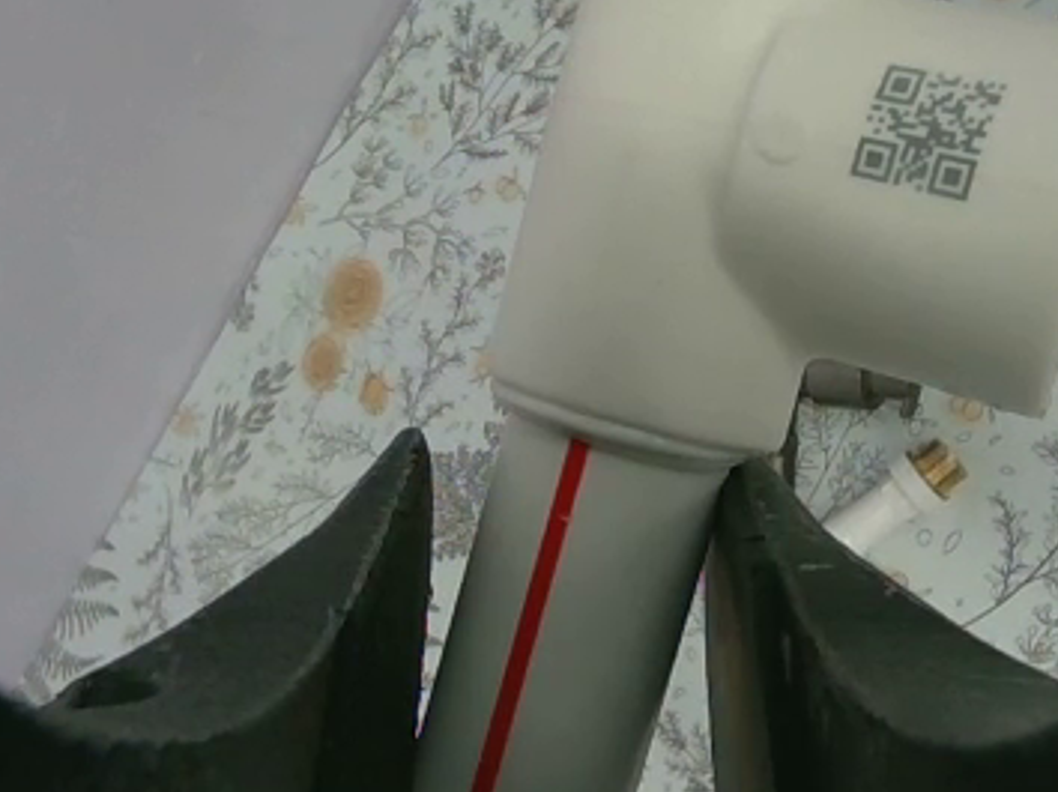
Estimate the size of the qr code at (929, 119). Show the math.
Physical size: about 1.0 cm
Opposite edges: (914, 187), (940, 74)
Size in the image = sqrt((940 - 914)^2 + (187 - 74)^2) = 116 px
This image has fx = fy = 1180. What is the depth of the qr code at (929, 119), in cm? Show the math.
Distance from the camera = focal length * physical size / size in the image = 1180 * 1.0 / 116 = 10.2 cm
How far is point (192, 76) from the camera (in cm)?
56.4
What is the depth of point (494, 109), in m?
0.599
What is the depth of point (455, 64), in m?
0.613
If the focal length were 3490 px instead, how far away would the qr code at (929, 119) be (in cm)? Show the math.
Distance from the camera = focal length * physical size / size in the image = 3490 * 1.0 / 116 = 30.1 cm
